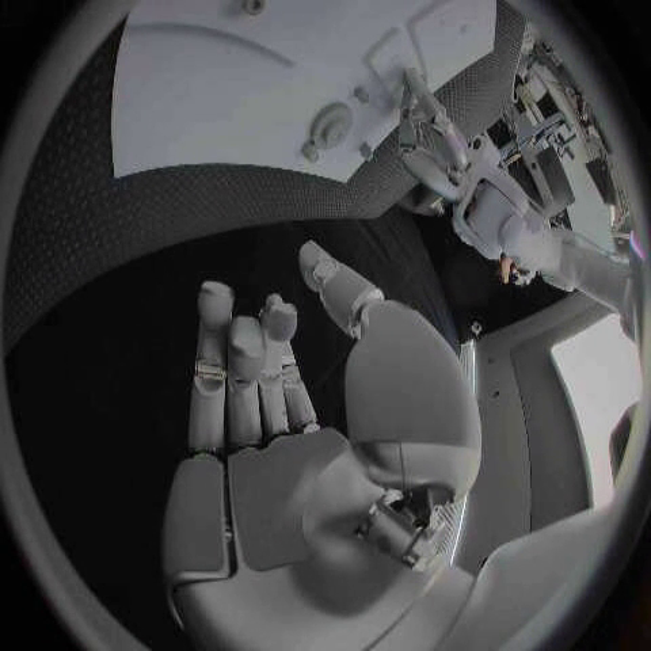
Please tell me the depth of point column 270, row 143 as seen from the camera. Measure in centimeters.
17.6
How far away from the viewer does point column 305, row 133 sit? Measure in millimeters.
189
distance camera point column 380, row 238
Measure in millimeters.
1851
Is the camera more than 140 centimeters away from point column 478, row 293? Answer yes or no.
Yes
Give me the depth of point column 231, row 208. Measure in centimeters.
23.7
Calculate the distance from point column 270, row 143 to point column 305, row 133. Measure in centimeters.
5.0
